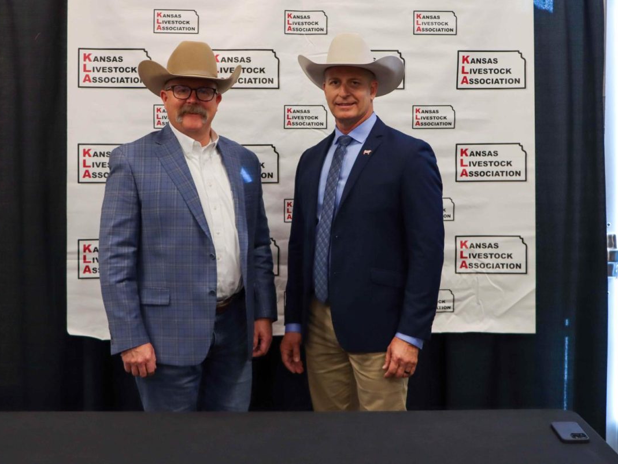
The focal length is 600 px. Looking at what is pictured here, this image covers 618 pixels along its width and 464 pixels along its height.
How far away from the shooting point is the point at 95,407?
248 cm

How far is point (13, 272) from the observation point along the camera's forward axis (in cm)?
244

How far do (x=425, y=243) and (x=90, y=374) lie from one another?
153 centimetres

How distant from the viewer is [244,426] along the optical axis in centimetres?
123

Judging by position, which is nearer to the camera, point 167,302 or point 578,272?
point 167,302

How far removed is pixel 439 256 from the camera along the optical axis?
183 centimetres

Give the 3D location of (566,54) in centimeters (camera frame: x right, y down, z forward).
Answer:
(107, -74, 252)

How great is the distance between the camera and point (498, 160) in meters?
2.50

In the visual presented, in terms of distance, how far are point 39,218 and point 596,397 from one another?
2.45 meters

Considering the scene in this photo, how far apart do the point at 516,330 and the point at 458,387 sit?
0.34m

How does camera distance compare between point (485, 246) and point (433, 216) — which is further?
point (485, 246)

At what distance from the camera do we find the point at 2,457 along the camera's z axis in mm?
1057

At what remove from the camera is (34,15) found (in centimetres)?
241

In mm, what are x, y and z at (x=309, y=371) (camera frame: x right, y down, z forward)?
(0, 479, 2063)

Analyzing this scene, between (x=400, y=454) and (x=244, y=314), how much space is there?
3.07 ft

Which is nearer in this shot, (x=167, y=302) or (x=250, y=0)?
(x=167, y=302)

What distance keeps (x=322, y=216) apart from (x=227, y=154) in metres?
0.37

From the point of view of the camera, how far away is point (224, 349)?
1913 mm

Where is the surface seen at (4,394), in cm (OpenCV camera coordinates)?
(-127, 68, 247)

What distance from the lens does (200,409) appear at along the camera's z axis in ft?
6.66

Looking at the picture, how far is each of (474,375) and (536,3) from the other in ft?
5.16
